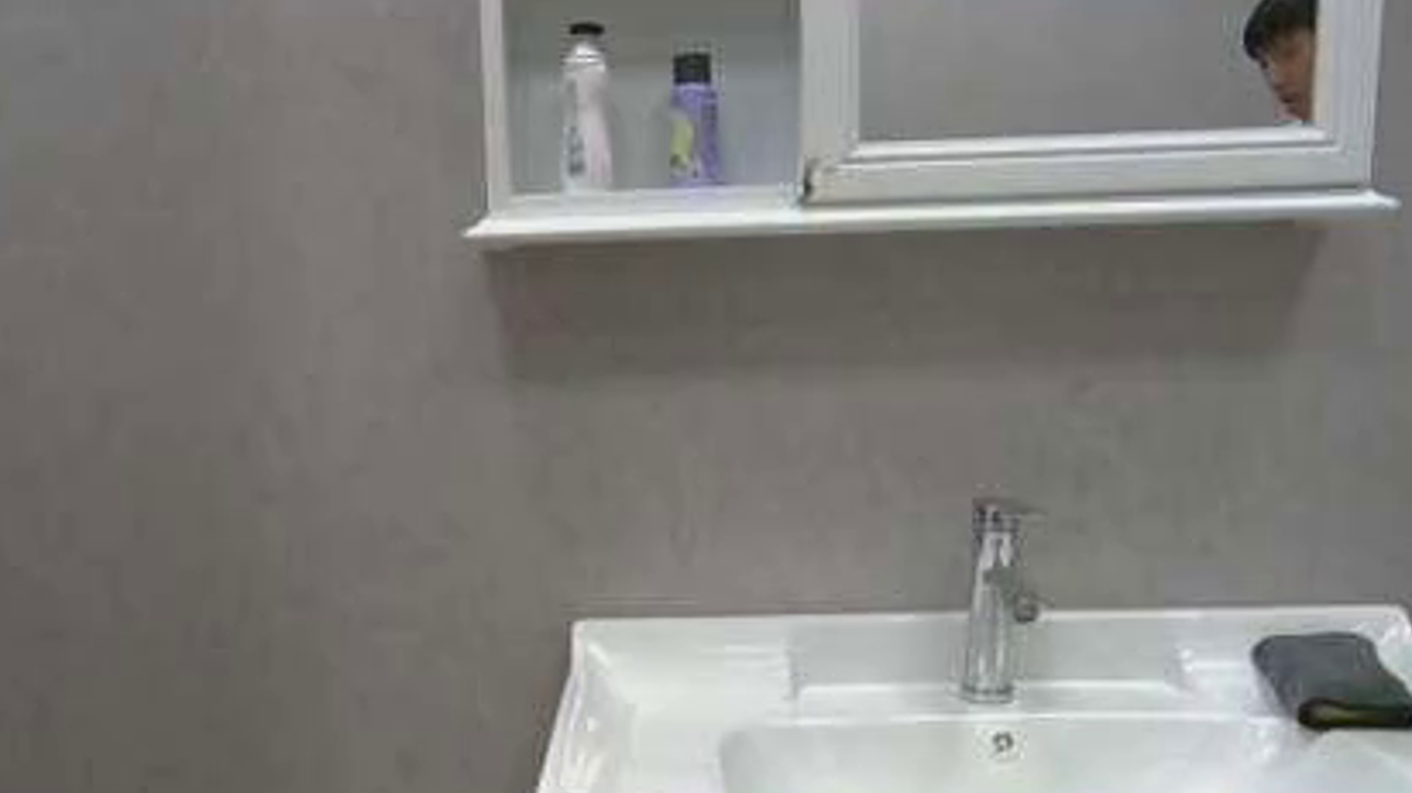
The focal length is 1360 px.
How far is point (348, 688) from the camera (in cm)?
139.9
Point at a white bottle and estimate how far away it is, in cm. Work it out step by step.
Pixel: (585, 77)
Edge pixels: (587, 22), (587, 190)
Span in the image = 190 - 22 = 168 px
Physical span: about 14.9 cm
Distance = focal length * physical span / span in the image = 1360 * 14.9 / 168 = 120.6 cm
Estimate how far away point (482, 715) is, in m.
1.394
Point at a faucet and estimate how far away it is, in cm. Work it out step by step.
Pixel: (1008, 602)
Edge pixels: (995, 700), (1011, 502)
Span in the image = sqrt((1011 - 995)^2 + (700 - 502)^2) = 199 px
Physical span: about 18.9 cm
Distance = focal length * physical span / span in the image = 1360 * 18.9 / 199 = 129.2 cm
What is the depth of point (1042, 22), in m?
1.160
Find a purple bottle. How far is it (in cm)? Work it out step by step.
Pixel: (692, 121)
Edge pixels: (695, 53), (695, 187)
Span in the image = 187 - 53 = 134 px
Physical span: about 12.0 cm
Distance = focal length * physical span / span in the image = 1360 * 12.0 / 134 = 121.8 cm
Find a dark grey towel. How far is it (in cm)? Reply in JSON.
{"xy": [1334, 684], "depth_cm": 117.0}
